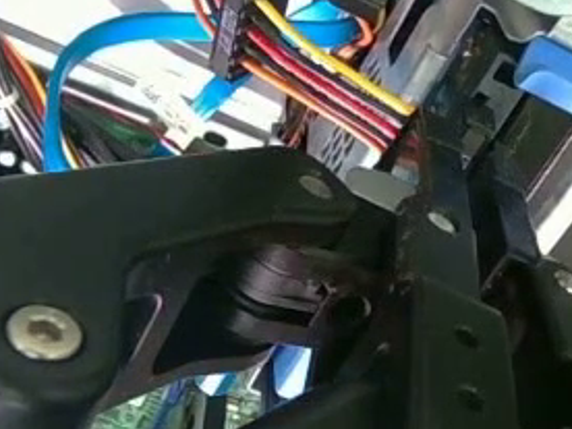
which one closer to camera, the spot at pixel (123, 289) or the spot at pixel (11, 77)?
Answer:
spot at pixel (123, 289)
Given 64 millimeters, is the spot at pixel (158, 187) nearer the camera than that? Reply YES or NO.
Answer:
NO
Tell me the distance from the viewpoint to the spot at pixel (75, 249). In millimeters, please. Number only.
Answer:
87
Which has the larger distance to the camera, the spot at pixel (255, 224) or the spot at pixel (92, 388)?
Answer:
spot at pixel (255, 224)
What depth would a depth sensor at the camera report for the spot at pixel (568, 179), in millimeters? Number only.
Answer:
161
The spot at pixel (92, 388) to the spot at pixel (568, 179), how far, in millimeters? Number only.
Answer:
116
